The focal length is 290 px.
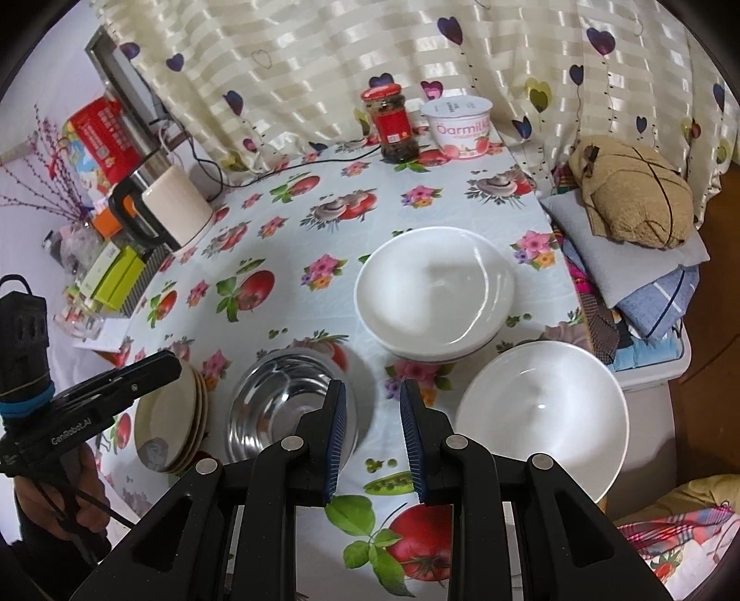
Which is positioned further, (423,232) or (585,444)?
(423,232)

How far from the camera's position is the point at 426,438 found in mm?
81

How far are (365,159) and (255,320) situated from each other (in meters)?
0.36

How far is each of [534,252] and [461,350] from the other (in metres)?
0.17

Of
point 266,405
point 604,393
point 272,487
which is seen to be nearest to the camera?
point 272,487

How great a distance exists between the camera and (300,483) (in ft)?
0.21

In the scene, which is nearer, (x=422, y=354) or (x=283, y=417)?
(x=422, y=354)

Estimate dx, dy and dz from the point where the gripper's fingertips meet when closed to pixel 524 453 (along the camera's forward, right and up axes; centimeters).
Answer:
(2.1, 10.0, -5.4)

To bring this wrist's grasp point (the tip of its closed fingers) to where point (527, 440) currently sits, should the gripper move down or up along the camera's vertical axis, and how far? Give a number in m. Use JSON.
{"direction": "down", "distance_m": 0.046}

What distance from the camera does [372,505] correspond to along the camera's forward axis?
18.3cm

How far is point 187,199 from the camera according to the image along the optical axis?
48.8 cm

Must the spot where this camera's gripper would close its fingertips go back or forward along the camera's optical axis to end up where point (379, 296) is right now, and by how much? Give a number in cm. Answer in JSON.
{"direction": "forward", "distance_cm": 8.3}

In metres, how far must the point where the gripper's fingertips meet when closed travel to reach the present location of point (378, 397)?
0.11

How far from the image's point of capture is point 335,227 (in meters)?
0.38

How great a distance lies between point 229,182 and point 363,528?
30.53 inches

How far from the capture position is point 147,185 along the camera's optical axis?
1.365 ft

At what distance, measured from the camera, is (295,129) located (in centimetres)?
50.5

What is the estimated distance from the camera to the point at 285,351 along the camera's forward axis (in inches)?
9.33

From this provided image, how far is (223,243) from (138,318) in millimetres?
265

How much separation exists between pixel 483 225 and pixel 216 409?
1.213ft

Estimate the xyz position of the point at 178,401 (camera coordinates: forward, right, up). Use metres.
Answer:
(0.274, -0.227, -0.103)

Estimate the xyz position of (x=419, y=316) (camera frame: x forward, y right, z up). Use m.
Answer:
(0.214, 0.038, -0.001)

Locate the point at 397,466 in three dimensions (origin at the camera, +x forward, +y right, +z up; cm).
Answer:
(19.5, 2.1, -11.6)

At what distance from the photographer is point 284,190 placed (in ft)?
1.69

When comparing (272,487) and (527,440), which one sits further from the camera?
(527,440)

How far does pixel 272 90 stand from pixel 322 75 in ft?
0.33

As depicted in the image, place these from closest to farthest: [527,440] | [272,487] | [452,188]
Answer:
1. [272,487]
2. [527,440]
3. [452,188]
